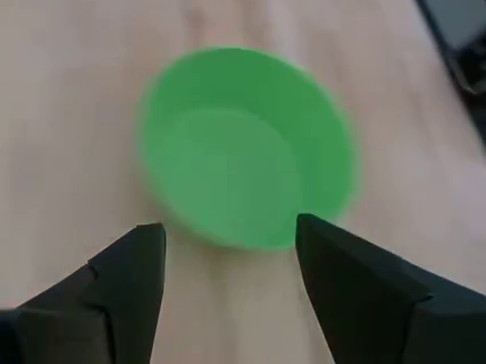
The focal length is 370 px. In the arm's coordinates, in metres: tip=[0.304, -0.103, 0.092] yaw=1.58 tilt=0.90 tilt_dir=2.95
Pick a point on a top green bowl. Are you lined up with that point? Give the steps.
Top green bowl: pixel (248, 147)
Spot straight below the gripper: (167, 292)
Gap right in the picture ≈ 0.049 m
Gap up in the picture ≈ 0.093 m
Picture right, in the arm's axes = (cos(yaw), sin(yaw)) = (cos(1.58), sin(1.58)) = (-0.009, 1.000)
Picture up, in the arm's axes = (-sin(yaw), cos(yaw)) = (-1.000, -0.009)
Move = gap right × picture right + gap up × picture up = 0.049 × (-0.009, 1.000) + 0.093 × (-1.000, -0.009) = (-0.093, 0.048) m
Goal = tip + move = (0.304, -0.103) + (-0.093, 0.048) = (0.211, -0.055) m
Length of the move = √((-0.093)² + 0.048²) = 0.105 m
Lined up (within 0.02 m)? 0.105 ≥ 0.02, so no
